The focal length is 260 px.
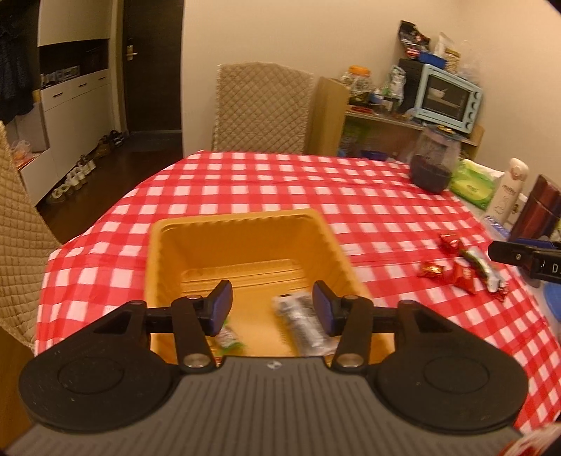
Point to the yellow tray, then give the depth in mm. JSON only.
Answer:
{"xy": [242, 246], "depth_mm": 331}

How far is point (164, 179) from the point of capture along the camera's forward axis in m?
0.50

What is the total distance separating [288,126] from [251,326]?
1.05 metres

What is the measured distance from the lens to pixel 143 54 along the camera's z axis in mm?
2232

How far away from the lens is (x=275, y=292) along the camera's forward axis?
12.31 inches

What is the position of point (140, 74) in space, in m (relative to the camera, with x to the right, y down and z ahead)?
(-1.518, -1.683, 2.369)

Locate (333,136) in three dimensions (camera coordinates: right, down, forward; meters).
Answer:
(0.272, -0.376, 1.108)

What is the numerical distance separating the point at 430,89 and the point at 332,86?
52.0cm

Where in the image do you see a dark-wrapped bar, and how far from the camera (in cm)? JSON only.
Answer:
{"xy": [303, 324], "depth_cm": 25.4}

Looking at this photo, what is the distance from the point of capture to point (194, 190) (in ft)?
1.56

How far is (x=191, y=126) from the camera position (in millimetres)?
1329

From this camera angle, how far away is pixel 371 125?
135.8 cm

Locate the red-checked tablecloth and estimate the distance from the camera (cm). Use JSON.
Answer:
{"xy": [281, 182], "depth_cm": 52.4}

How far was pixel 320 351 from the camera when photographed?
23.2cm

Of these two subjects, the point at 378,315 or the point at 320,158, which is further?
the point at 320,158

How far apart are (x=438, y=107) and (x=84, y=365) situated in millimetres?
1505

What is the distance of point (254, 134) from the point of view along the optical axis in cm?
115.6

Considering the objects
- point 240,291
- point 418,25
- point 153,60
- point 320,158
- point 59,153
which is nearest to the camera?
point 240,291

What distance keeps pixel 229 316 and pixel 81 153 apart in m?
2.52

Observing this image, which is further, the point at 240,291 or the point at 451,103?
the point at 451,103
